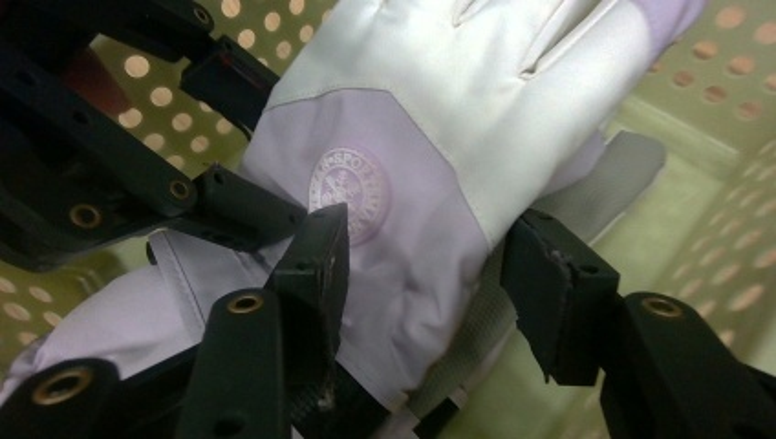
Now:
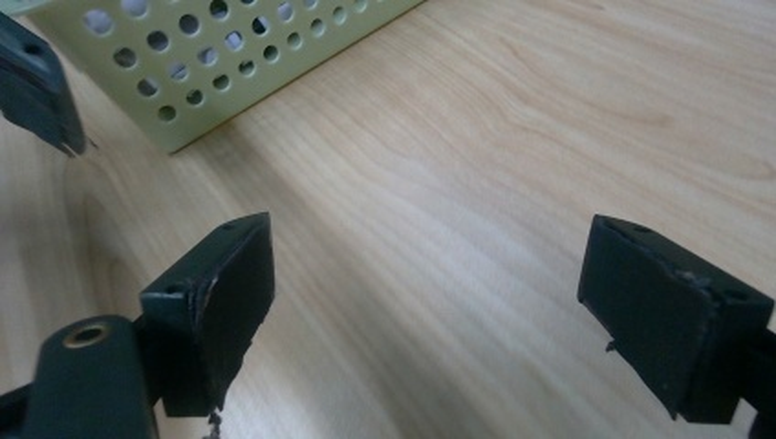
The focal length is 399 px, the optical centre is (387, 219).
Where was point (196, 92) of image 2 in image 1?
out of view
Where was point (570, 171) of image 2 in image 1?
out of view
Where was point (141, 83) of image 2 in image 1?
out of view
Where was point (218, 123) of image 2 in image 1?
out of view
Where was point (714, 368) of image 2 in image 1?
on the gripper
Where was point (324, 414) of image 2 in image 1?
out of view
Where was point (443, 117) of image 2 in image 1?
out of view
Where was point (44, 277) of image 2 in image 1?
out of view
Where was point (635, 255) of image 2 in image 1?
on the gripper
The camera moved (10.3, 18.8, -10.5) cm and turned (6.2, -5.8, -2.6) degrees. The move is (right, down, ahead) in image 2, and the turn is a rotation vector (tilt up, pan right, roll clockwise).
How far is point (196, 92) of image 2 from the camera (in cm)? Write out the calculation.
Same point in image 1: out of view, so can't triangulate
Depth by eye ≈ 19.9 cm
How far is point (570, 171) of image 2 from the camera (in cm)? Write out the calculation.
Same point in image 1: out of view, so can't triangulate
Depth by eye ≈ 16.8 cm
